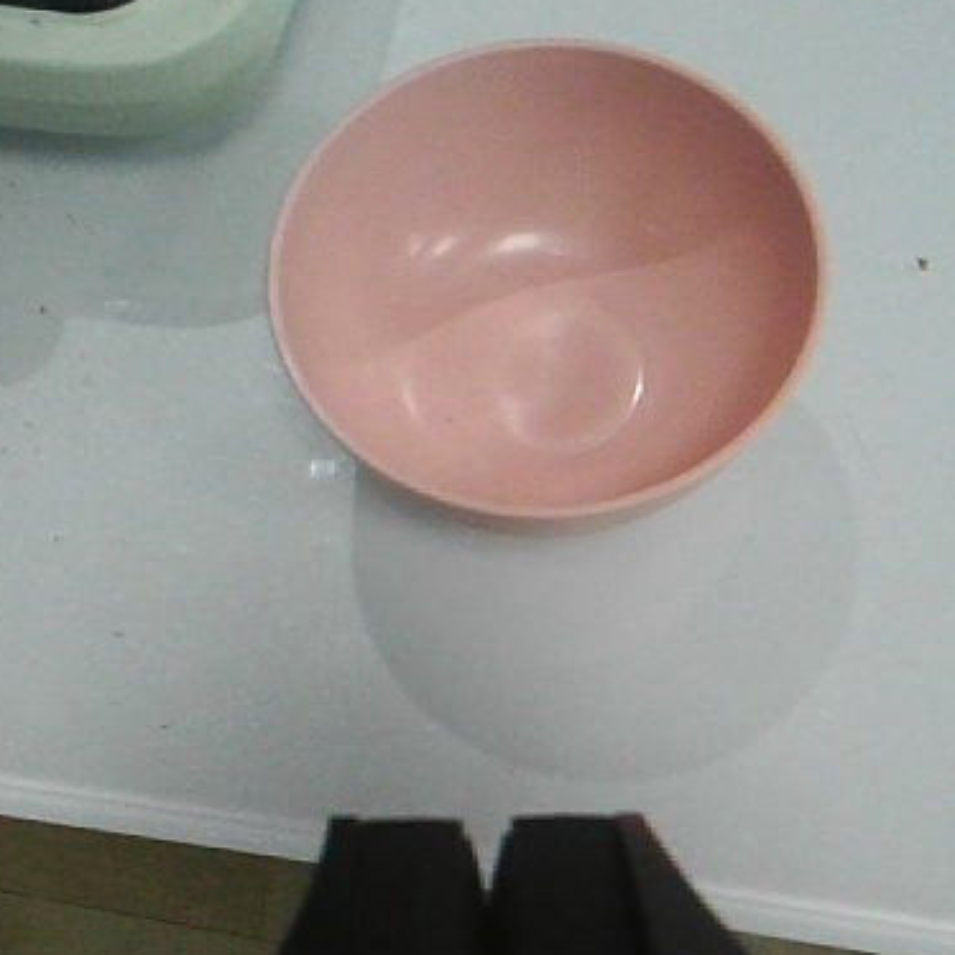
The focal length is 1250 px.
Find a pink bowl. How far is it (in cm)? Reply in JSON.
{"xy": [542, 269], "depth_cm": 35.7}
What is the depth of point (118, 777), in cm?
31.7
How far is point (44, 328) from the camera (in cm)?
36.7
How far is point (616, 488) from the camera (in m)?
0.322
